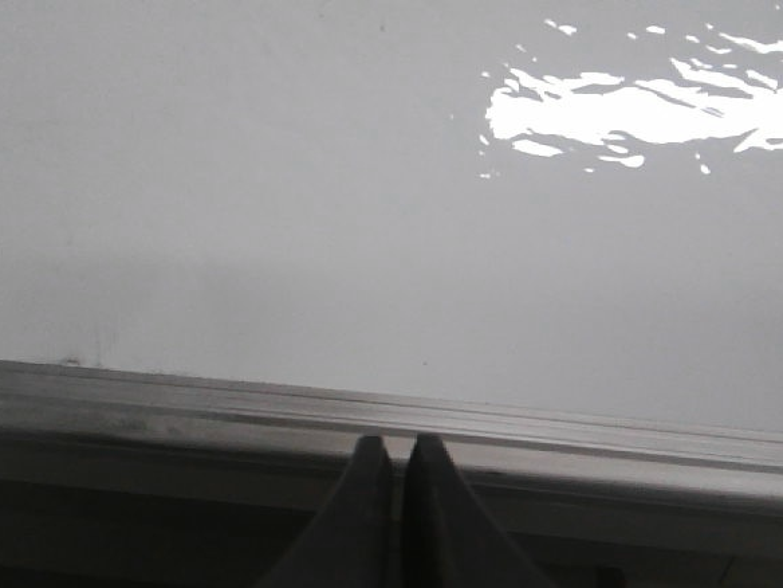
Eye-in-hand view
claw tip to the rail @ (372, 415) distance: 0.068 meters
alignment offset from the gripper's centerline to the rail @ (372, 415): left: 0.007 meters / down: 0.024 meters
